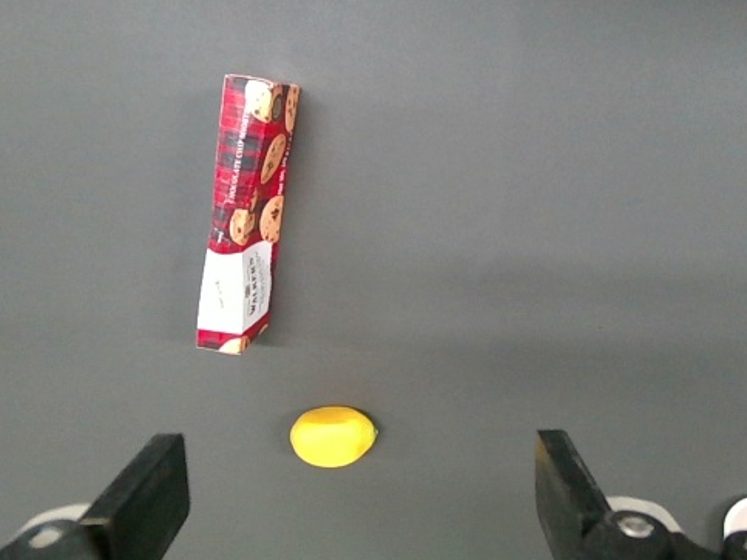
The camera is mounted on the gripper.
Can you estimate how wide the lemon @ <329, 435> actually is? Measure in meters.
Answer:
That'd be about 0.056 m.
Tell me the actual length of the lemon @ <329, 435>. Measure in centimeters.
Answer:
8.1 cm or so.
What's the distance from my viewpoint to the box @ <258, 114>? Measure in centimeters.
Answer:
Somewhere near 46.1 cm.
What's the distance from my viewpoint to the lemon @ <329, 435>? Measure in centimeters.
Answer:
Roughly 56.3 cm.
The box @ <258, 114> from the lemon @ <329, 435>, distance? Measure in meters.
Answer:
It comes to 0.301 m.
